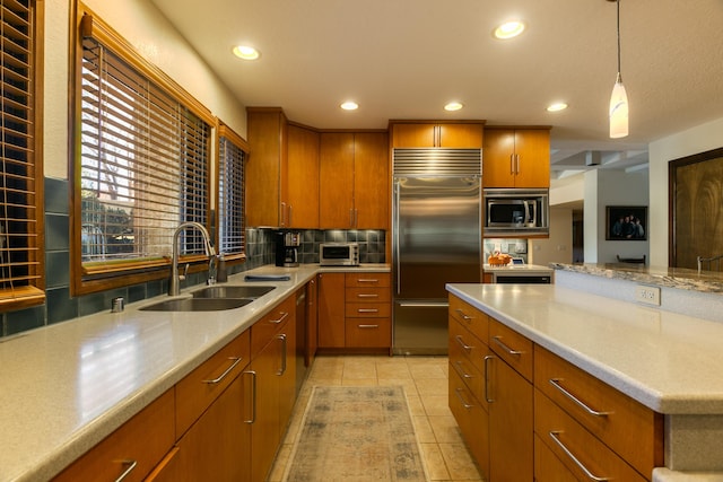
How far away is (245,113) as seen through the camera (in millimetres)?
3131

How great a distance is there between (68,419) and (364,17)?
204 cm

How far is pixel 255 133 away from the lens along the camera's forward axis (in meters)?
3.17

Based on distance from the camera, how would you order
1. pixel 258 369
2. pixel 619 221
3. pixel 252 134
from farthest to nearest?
pixel 619 221 → pixel 252 134 → pixel 258 369

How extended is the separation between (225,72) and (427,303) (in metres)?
2.63

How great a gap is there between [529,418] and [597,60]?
2.37 metres

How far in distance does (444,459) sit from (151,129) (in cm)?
231

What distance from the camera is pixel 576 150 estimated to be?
15.4 feet

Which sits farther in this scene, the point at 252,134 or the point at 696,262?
the point at 696,262

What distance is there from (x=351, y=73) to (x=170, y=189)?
4.90ft

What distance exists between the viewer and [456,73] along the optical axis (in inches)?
96.8

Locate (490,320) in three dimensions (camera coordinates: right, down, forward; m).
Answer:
(0.56, 0.34, 1.46)

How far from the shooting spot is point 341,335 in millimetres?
3393

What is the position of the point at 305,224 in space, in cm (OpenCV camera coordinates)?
(-60, -18, 363)

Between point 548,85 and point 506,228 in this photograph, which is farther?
point 506,228

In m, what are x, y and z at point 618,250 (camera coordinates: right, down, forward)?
(4.84, 0.17, 6.35)

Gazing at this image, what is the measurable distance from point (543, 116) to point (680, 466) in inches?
133

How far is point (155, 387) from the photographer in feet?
2.25

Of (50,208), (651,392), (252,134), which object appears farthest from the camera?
(252,134)

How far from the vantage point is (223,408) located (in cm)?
107

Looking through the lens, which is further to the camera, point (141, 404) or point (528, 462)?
point (528, 462)

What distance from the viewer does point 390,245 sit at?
3428 millimetres

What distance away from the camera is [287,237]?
361cm
